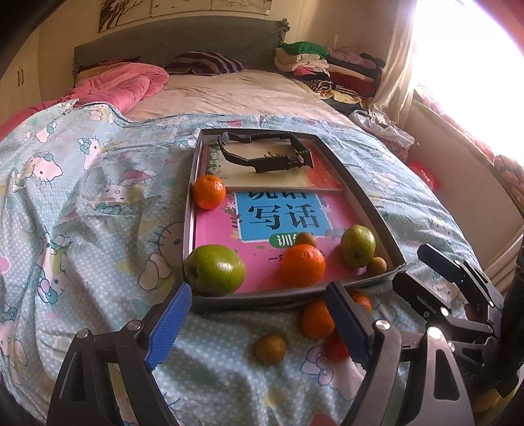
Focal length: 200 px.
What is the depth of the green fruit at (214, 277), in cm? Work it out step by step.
Physical size ≈ 3.9 cm
Opposite edges: (214, 244), (214, 296)
Size in pixels = 296 − 244 = 52 px
Depth = focal length × physical size / size in pixels = 200 × 3.9 / 52 = 15.0 cm
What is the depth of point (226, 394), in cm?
11.8
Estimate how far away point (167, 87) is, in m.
0.766
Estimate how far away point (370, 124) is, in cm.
119.3
